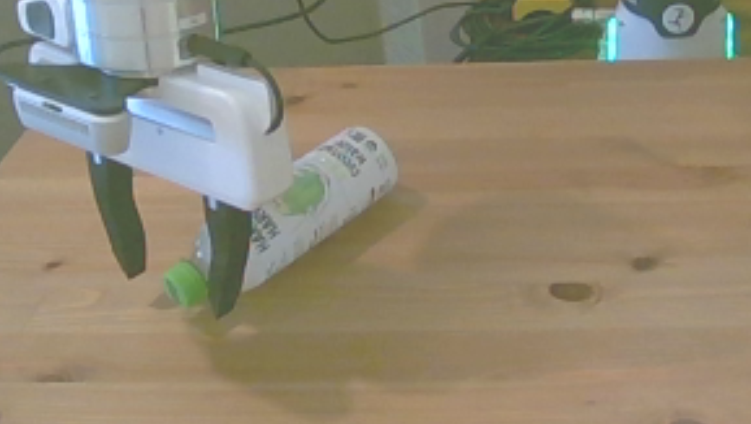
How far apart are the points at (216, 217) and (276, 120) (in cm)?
8.1
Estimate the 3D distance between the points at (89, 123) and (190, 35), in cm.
11.6
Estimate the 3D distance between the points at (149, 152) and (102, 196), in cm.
8.5
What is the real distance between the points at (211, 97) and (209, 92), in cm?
0.3
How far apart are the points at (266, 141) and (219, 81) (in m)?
0.044
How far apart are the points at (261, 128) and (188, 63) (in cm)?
6.2
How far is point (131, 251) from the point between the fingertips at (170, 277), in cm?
4.0
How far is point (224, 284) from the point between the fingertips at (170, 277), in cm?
5.2
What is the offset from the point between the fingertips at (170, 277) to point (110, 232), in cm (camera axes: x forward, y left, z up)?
0.1, 4.2, 3.0
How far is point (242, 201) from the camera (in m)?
0.597
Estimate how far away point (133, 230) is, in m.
0.707
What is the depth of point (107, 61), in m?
0.582
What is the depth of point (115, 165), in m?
0.678
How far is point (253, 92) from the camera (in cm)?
57.9
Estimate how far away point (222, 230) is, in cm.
64.1
